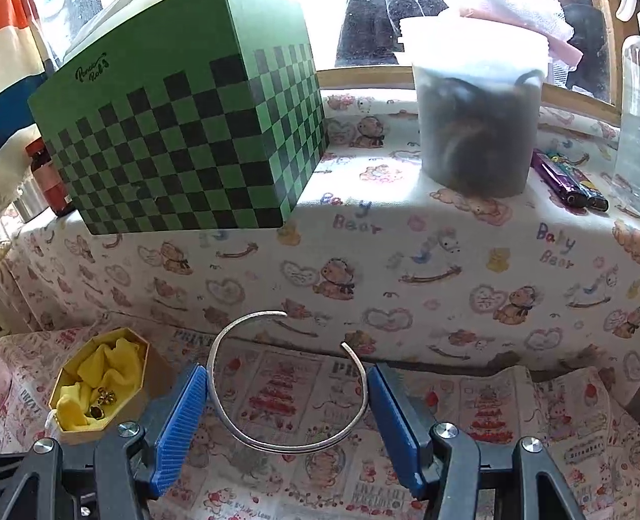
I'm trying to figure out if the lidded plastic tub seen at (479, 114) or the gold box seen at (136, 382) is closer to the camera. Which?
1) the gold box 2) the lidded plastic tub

2) the lidded plastic tub

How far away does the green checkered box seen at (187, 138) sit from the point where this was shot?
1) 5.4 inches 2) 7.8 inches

1) 5.4 inches

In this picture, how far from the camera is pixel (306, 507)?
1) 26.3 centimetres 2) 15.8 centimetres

2) 15.8 centimetres

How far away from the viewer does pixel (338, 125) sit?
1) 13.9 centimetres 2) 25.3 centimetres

2) 25.3 centimetres

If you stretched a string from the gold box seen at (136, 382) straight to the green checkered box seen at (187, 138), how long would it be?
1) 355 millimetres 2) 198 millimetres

2) 198 millimetres

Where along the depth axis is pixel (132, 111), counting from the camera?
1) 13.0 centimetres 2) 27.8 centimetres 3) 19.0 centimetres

1) 13.0 centimetres

